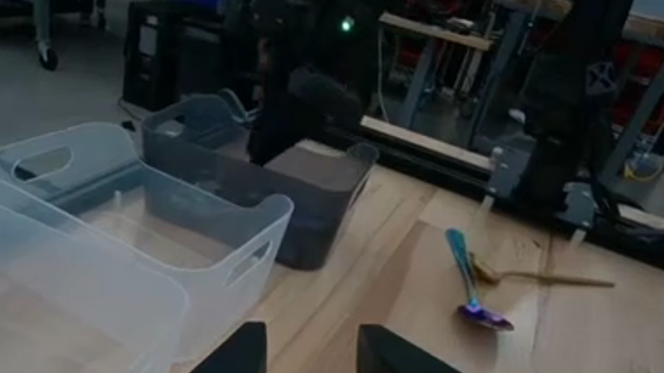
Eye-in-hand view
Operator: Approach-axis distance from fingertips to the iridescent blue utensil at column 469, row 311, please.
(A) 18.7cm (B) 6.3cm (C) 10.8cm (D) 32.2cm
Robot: D
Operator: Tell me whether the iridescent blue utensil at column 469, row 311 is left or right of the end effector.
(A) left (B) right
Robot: B
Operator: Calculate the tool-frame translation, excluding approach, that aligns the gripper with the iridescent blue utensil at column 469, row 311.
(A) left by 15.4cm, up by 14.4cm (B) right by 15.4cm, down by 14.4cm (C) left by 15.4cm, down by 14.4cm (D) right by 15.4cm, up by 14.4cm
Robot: B
